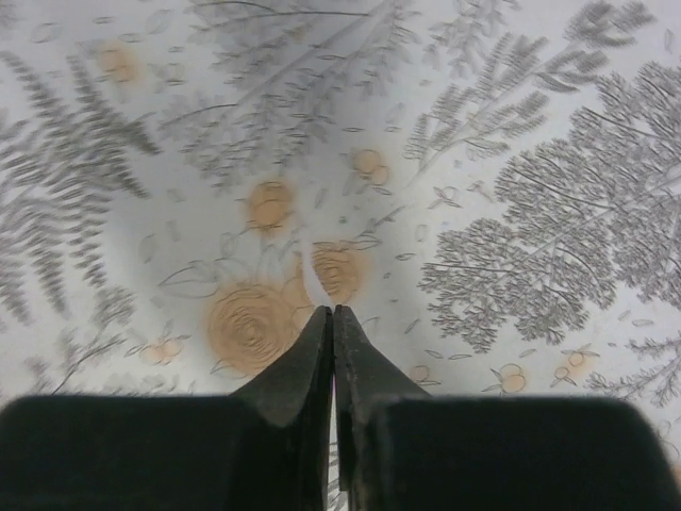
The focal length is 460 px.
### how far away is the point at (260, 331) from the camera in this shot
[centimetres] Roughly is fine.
Close to 21 cm.

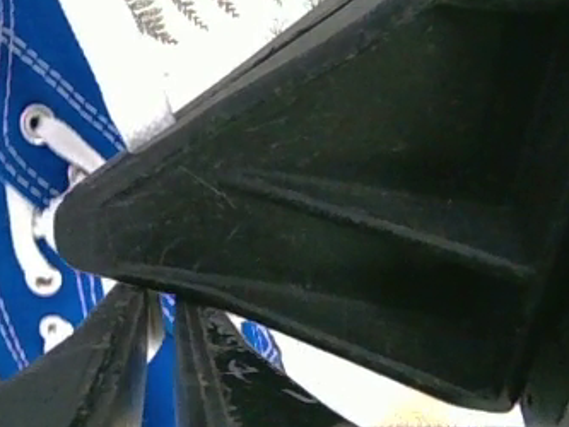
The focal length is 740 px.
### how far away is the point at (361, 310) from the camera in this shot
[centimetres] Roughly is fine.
Close to 12 cm.

